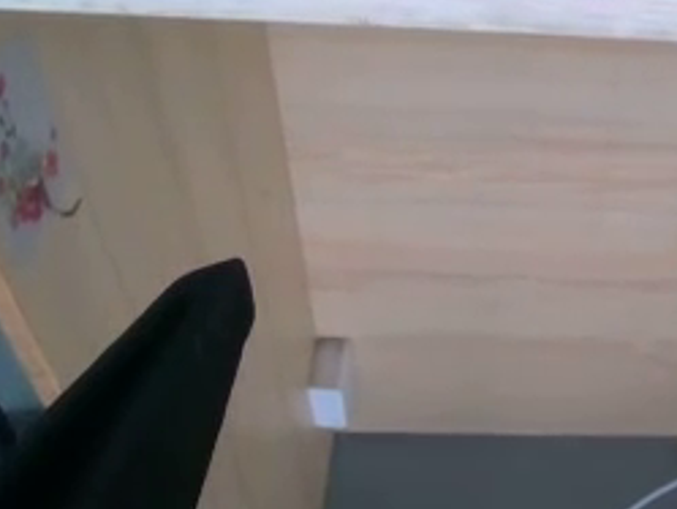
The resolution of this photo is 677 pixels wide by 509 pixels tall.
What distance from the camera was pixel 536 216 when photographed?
3.274 ft

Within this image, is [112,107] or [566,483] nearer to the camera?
[112,107]

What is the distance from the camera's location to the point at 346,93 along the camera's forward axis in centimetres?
92.1

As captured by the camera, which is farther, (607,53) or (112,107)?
(607,53)

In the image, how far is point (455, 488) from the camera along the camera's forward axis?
1.235 meters

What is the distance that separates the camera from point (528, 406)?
1232 millimetres

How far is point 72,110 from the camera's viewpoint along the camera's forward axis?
1.579 feet

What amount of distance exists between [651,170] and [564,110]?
0.123 meters

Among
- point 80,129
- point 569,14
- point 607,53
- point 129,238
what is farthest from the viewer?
point 607,53

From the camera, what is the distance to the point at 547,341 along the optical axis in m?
1.137

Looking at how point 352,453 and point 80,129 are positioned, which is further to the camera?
point 352,453

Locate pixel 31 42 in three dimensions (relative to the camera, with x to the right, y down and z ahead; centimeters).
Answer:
(-13.0, -9.2, 44.4)

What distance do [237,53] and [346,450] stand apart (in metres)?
0.670

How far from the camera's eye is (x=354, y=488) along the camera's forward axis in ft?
4.106

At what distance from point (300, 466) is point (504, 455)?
0.327 m

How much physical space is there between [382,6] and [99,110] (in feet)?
0.942

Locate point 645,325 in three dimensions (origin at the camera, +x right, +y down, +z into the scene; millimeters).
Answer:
(389, 89, 1097)

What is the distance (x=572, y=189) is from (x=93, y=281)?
0.602 metres

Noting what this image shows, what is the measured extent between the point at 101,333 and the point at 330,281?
0.608m

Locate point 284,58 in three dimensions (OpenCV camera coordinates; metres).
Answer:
(-0.045, -0.183, 0.904)

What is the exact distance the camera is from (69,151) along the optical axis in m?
0.478

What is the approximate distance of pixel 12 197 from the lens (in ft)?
1.344

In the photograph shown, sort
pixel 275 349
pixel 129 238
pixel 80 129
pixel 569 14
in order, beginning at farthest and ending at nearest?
pixel 275 349 > pixel 129 238 > pixel 80 129 > pixel 569 14
